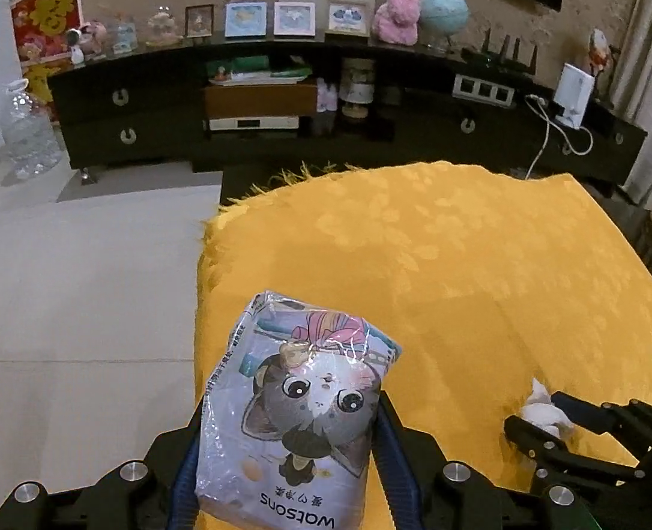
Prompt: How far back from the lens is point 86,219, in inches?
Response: Approx. 37.7 in

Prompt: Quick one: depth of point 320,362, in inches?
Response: Approx. 4.4 in

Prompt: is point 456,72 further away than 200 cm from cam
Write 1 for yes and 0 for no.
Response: 0

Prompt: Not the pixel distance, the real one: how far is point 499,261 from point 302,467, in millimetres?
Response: Approx. 321 mm

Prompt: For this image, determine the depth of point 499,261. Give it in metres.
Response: Approx. 0.348 m

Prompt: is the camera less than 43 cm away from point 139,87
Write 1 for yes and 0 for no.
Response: 0

